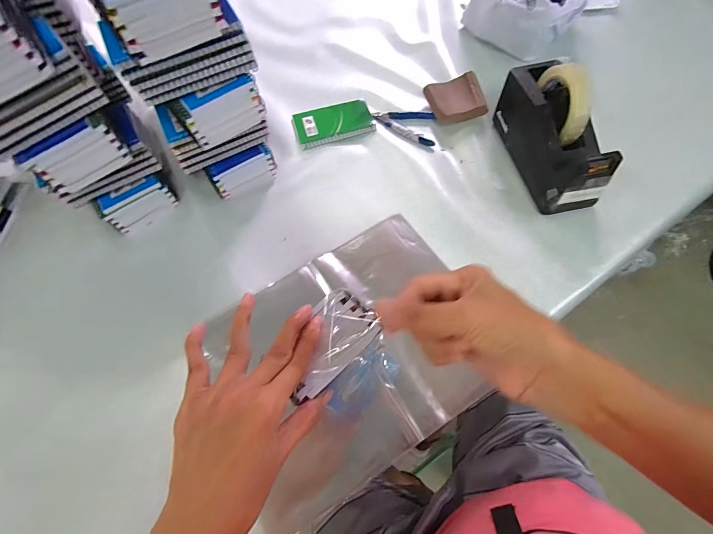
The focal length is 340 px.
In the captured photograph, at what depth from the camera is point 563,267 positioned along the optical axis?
43.1 centimetres

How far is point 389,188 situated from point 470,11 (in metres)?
0.44

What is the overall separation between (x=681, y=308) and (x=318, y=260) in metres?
1.70

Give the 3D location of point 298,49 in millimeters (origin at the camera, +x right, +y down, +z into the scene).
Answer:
(-114, -431, 666)

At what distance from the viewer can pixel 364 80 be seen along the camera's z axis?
0.63 meters

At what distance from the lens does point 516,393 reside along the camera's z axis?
20.9 cm

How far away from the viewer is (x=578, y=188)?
424 millimetres

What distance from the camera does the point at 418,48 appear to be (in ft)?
2.10

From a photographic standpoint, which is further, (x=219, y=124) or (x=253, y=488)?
(x=219, y=124)

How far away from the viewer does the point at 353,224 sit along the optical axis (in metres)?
0.51

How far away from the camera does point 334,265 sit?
451 mm

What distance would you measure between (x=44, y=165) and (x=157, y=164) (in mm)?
127

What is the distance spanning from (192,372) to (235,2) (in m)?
0.84

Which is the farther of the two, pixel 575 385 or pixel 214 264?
pixel 214 264

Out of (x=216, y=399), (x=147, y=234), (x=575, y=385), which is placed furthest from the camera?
(x=147, y=234)

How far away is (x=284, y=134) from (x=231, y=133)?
0.16 metres

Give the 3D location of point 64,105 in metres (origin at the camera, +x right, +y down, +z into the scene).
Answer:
(-0.313, -0.173, 0.360)

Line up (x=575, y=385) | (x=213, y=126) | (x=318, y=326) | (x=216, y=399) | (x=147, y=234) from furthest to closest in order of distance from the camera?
(x=147, y=234) > (x=213, y=126) > (x=318, y=326) > (x=216, y=399) > (x=575, y=385)

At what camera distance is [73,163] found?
0.39m

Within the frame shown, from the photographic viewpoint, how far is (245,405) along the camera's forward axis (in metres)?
0.21

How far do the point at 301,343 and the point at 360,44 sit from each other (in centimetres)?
64.1

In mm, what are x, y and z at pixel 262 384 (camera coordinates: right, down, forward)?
(-66, 83, 236)

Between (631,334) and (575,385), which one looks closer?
(575,385)
